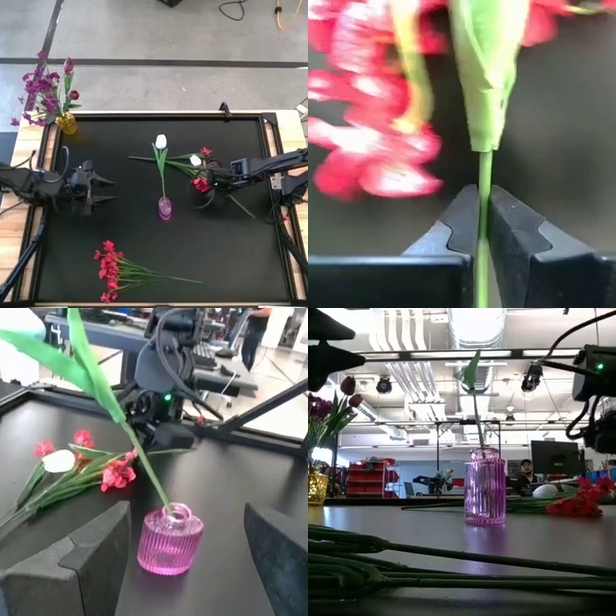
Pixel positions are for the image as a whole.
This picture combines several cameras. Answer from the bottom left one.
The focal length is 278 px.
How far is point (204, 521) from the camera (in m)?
0.428
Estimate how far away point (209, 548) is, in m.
0.383
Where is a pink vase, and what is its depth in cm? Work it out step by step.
Location: (170, 541)
Edge pixels: (162, 575), (178, 502)
Span in pixels = sqrt((178 - 162)^2 + (575 - 502)^2) = 75 px
Real span ≈ 8.9 cm
Depth = focal length * real span / span in pixels = 278 * 8.9 / 75 = 33.0 cm
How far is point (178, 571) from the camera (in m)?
0.330
